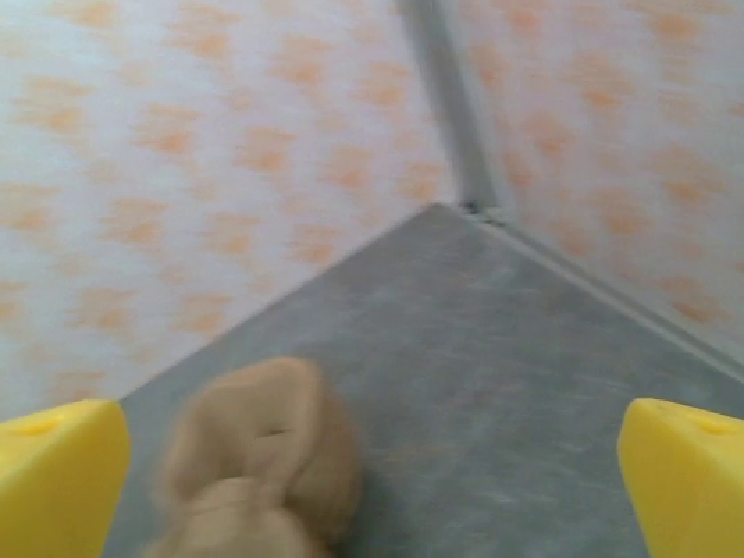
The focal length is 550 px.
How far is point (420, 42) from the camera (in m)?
0.559
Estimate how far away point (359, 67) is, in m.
0.557
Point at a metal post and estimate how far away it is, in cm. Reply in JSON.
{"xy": [429, 43], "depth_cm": 55.3}
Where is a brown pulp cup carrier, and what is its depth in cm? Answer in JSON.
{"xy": [255, 461], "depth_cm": 36.7}
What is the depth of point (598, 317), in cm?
43.1
